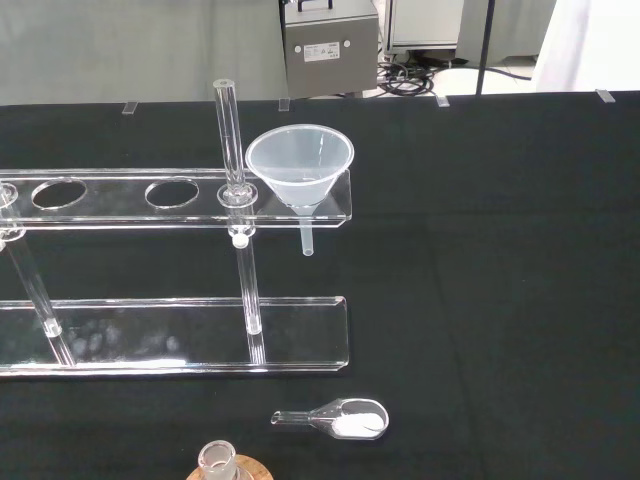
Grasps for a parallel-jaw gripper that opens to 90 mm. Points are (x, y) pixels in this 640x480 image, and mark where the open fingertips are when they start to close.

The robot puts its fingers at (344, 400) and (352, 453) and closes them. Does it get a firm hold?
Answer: Yes

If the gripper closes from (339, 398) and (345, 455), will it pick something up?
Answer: Yes

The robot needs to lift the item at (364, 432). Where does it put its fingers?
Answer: [[343, 457], [353, 392]]

